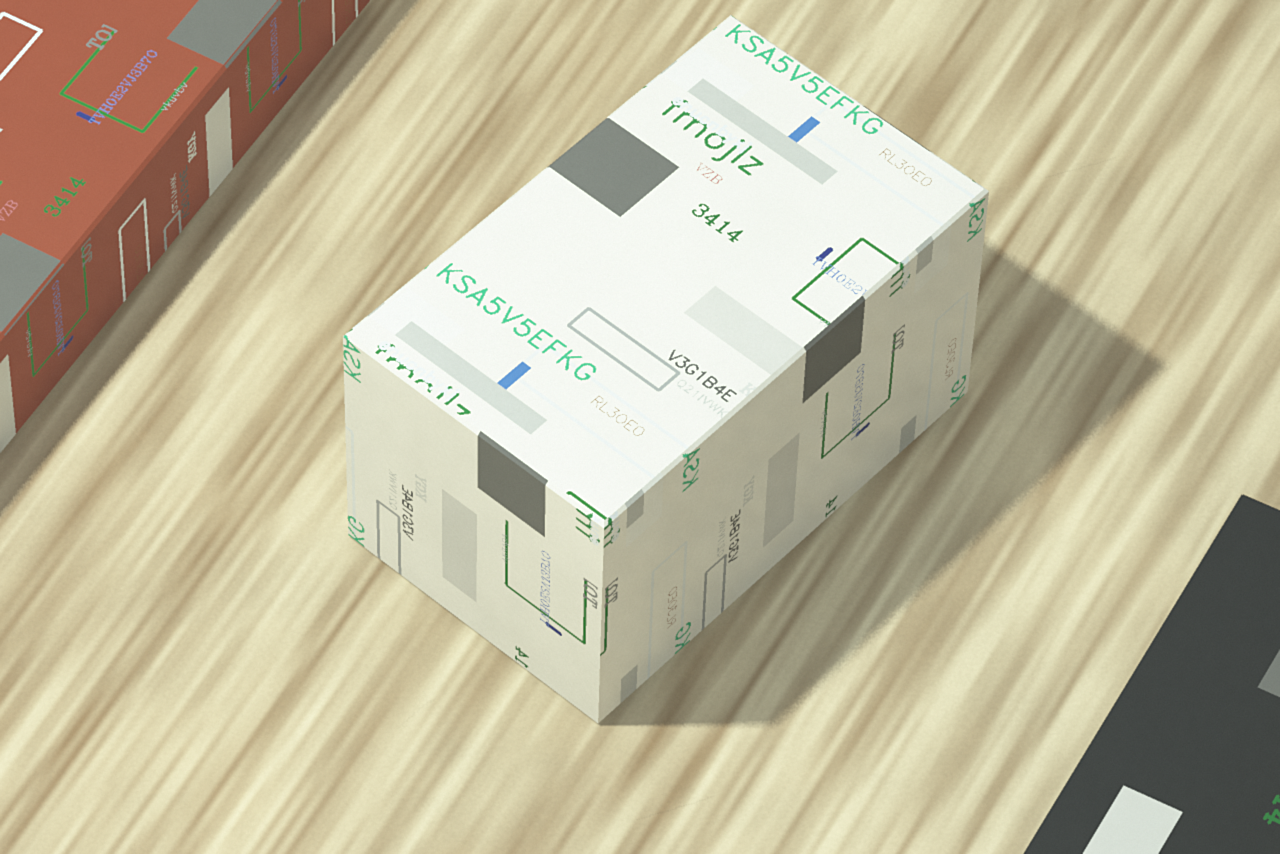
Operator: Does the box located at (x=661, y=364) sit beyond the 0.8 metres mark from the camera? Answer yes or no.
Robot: Yes
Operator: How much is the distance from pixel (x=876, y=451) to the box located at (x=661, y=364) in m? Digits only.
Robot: 0.08
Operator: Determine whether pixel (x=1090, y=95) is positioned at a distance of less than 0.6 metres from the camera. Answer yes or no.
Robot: No
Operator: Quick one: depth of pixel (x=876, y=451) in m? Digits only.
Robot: 1.24
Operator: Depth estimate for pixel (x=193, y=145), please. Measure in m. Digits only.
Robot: 1.27
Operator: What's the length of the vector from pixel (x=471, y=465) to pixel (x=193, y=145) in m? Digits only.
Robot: 0.13
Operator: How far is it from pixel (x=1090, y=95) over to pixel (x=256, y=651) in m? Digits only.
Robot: 0.23
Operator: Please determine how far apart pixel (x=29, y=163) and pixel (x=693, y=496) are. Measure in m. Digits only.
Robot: 0.17
